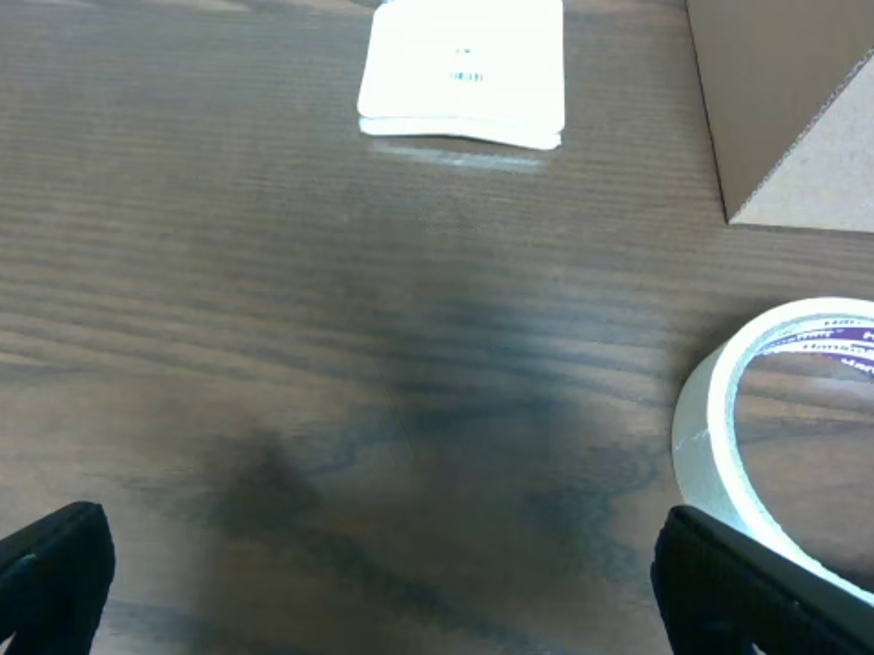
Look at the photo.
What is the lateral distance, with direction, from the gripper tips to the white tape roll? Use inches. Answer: For the white tape roll: 6 inches to the right.
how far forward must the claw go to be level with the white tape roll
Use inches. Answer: Roughly 3 inches ahead of the tips.
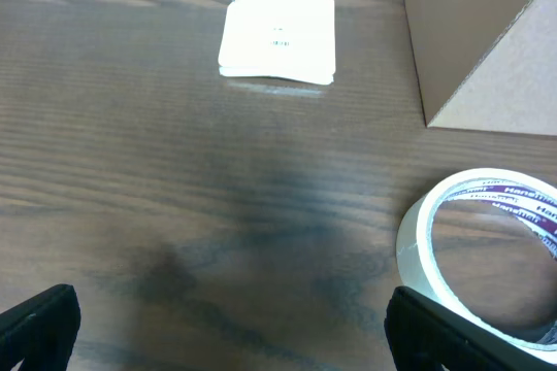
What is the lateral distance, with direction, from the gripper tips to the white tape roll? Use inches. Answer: For the white tape roll: 6 inches to the right.
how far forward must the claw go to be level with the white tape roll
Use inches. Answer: Roughly 3 inches ahead of the tips.
